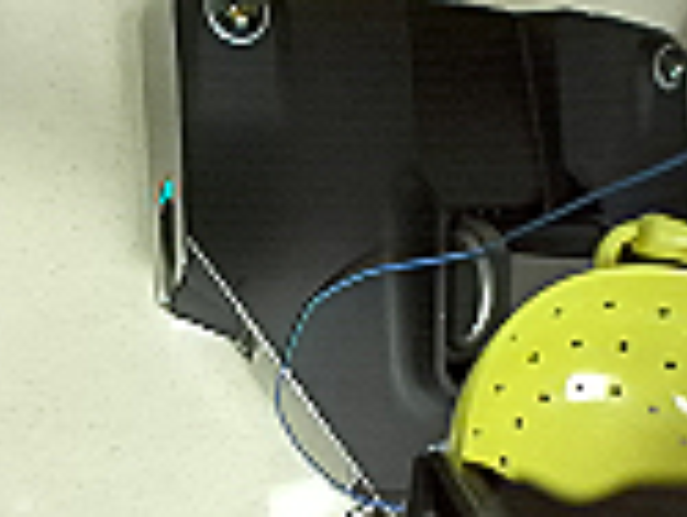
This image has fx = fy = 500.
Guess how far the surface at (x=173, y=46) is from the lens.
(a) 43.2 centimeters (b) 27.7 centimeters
a
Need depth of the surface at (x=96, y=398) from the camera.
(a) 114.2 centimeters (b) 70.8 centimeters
b
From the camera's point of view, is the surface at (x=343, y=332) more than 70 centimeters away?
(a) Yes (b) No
b
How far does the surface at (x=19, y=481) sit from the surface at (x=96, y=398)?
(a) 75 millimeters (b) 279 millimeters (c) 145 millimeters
c
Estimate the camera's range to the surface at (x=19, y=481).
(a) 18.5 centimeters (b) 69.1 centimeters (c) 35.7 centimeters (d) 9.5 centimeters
b
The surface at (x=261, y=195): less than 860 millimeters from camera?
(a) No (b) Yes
b
